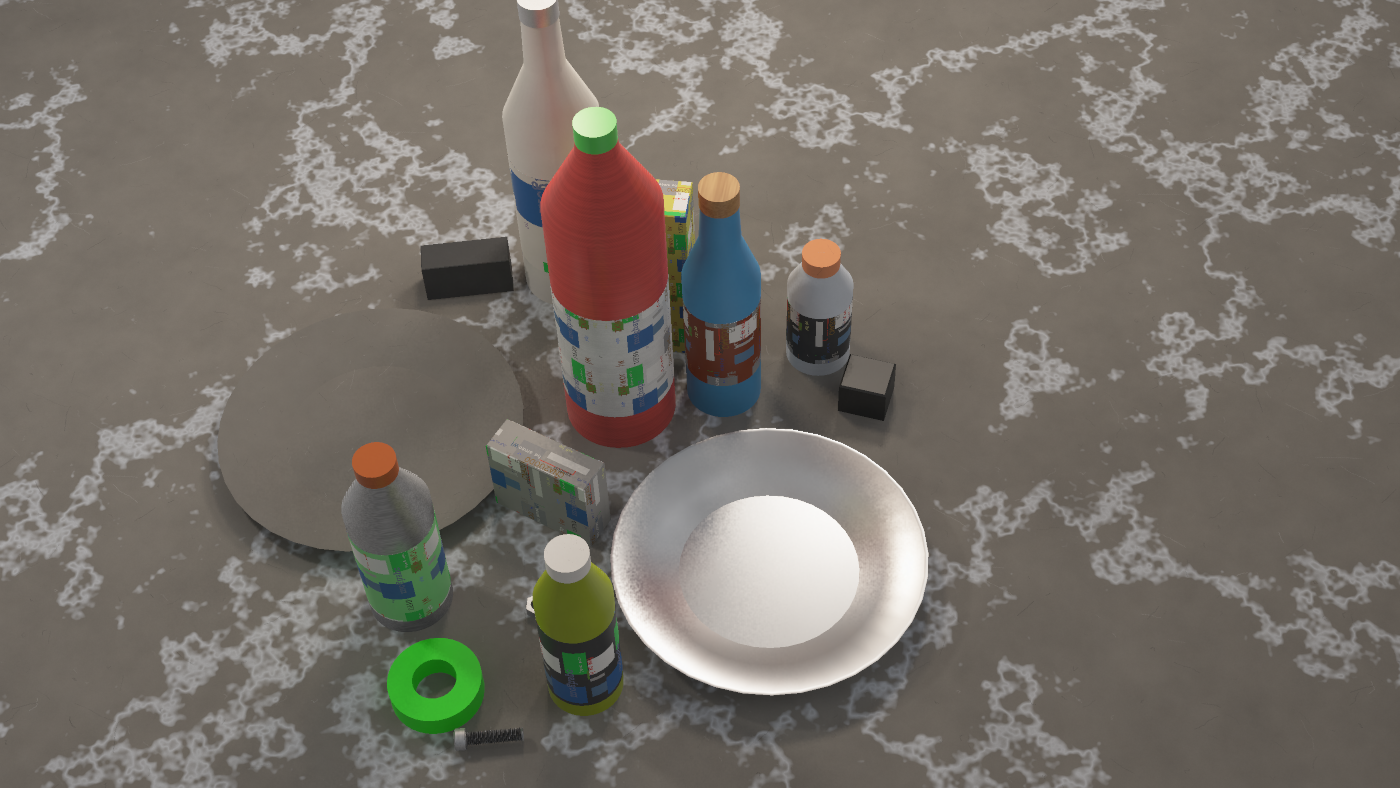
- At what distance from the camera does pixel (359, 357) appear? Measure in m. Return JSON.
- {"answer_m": 1.54}
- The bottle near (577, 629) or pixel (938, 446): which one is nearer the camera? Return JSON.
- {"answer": "bottle near (577, 629)"}
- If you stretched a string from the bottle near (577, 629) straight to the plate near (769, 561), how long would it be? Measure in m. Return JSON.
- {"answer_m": 0.21}
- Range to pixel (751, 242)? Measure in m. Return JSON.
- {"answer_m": 1.62}
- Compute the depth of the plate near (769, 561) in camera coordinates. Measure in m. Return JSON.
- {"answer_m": 1.41}
